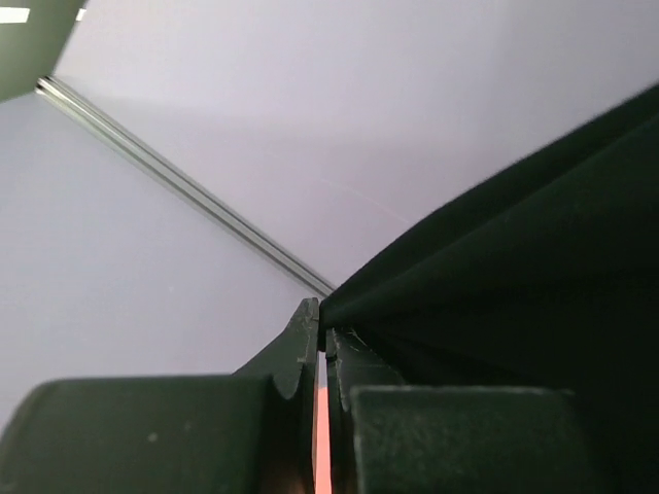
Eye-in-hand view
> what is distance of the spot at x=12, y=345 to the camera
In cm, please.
43.2 cm.
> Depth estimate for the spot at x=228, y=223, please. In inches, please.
30.7 in.
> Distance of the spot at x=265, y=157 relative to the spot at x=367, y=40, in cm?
26.2 cm.
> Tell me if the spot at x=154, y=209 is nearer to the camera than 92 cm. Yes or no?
Yes.
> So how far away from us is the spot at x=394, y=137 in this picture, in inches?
27.2 in.
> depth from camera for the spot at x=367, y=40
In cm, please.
61.6 cm.
